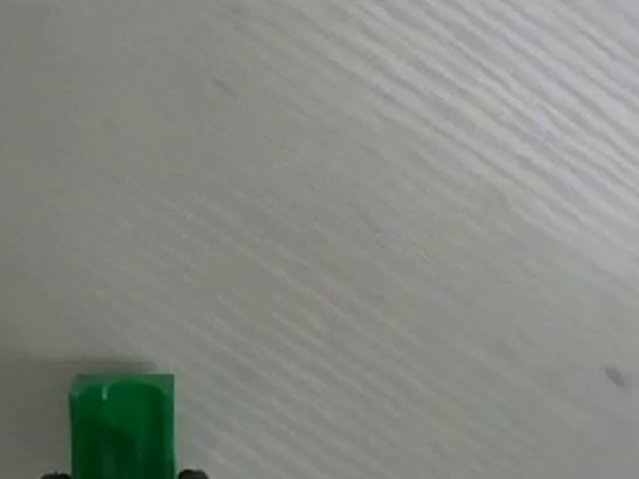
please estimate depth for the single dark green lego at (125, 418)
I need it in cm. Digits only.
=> 14.2
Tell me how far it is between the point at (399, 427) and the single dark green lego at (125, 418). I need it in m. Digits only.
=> 0.049
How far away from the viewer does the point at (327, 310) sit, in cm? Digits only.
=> 15.8
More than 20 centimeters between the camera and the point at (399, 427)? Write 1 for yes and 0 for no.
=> 0
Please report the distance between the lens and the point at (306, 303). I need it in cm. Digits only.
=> 15.7
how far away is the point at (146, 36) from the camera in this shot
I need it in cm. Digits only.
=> 14.6
